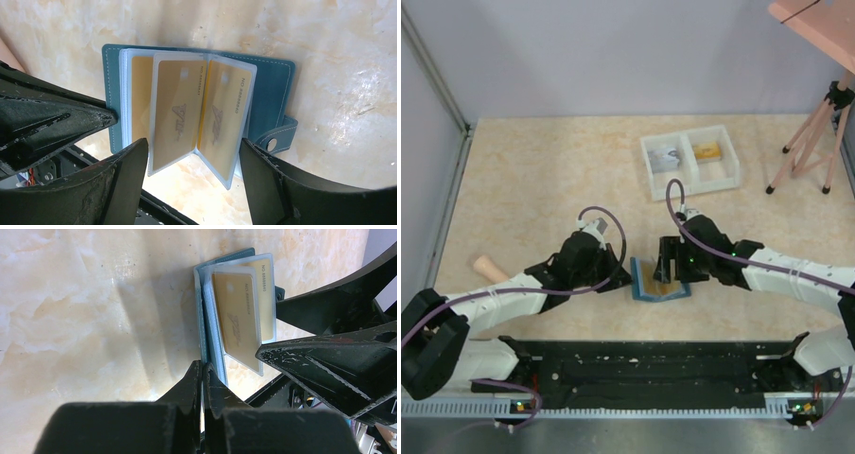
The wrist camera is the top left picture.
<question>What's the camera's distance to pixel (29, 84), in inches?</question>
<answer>5.7</answer>
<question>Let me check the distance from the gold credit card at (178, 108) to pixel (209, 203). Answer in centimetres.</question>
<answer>12.9</answer>
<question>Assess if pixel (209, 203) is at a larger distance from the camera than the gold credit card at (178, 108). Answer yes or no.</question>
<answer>yes</answer>
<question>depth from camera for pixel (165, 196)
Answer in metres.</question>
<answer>0.253</answer>
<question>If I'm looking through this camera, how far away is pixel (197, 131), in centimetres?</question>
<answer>18.3</answer>
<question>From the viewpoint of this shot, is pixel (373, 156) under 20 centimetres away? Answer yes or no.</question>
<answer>yes</answer>
